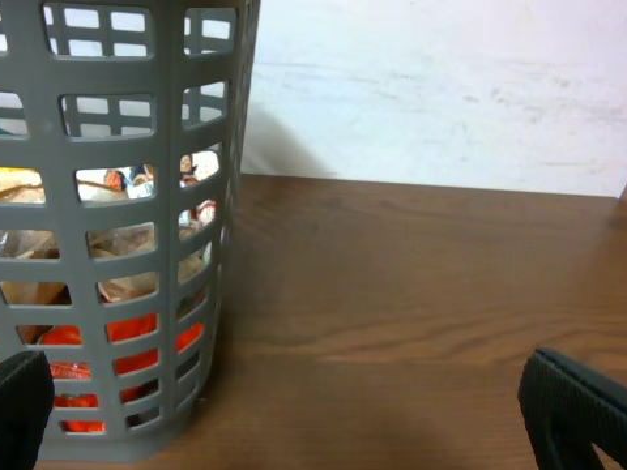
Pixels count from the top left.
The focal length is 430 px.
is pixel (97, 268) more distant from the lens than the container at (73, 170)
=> yes
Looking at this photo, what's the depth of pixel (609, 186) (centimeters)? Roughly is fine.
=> 68 cm
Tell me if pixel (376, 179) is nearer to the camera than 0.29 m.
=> no
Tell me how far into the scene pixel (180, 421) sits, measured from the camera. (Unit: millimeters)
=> 255 mm
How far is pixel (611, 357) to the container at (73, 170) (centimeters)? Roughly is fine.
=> 43 cm
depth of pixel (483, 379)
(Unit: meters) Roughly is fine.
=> 0.33 m
